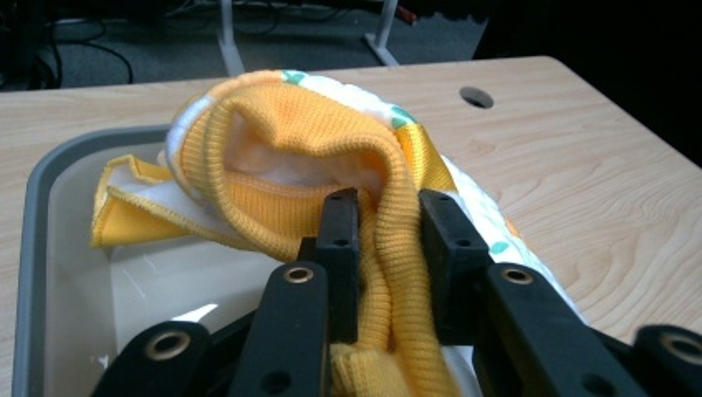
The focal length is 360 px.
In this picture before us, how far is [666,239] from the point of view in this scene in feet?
1.243

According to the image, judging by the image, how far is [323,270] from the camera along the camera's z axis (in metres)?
0.070

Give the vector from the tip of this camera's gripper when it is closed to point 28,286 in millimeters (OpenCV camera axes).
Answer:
(-137, 28, 27)

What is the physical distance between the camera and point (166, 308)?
0.738ft

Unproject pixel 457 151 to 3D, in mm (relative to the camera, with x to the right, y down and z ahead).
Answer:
(121, -52, 399)

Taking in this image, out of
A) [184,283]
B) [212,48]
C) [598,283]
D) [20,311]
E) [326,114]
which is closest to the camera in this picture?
[326,114]

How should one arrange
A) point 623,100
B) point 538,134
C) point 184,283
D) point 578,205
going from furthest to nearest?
point 623,100, point 538,134, point 578,205, point 184,283

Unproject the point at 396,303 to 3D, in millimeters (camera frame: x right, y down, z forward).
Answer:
(11, 25, 84)

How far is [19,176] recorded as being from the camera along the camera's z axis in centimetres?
26.1

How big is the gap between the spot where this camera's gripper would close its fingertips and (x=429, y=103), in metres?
0.370

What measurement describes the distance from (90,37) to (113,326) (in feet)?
5.379

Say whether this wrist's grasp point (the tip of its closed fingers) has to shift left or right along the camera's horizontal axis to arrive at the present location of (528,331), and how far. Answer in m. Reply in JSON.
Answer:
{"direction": "right", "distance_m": 0.017}

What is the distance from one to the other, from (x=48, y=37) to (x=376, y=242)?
1816 mm

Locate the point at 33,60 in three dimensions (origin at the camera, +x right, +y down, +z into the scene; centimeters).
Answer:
(-106.5, -46.5, 120.2)

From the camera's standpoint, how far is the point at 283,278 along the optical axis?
0.224 ft

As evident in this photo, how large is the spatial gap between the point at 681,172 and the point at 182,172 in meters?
0.611

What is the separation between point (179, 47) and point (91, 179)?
152.1cm

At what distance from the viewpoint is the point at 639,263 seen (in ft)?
1.138

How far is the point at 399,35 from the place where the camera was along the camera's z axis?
6.412 feet

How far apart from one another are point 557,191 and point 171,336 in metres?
0.423

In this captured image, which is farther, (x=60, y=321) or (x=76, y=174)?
(x=76, y=174)

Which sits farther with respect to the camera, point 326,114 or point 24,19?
point 24,19

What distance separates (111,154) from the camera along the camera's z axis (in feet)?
0.667

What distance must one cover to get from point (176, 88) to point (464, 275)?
374 mm

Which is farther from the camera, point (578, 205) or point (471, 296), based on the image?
point (578, 205)

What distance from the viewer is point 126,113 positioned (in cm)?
32.6

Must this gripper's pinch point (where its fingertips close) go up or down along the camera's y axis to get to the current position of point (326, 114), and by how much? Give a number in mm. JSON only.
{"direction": "up", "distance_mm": 29}
